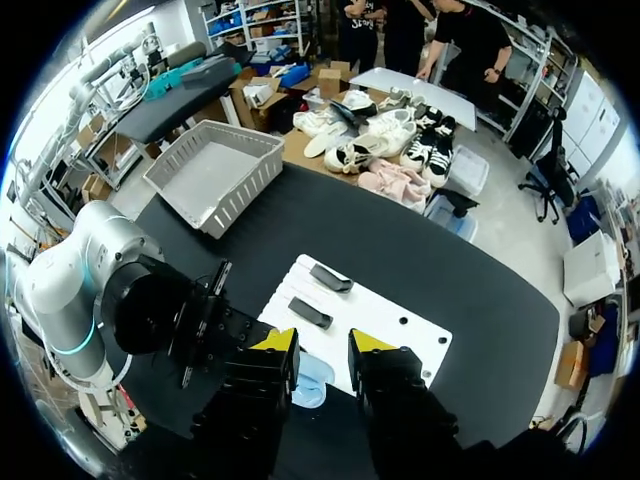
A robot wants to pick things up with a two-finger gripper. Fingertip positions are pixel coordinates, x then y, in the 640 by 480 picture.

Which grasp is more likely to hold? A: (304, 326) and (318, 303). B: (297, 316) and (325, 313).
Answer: A

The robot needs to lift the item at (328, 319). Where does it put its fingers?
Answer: [[304, 326], [318, 303]]

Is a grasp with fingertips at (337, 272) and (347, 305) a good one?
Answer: No

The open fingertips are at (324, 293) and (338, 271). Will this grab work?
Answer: Yes

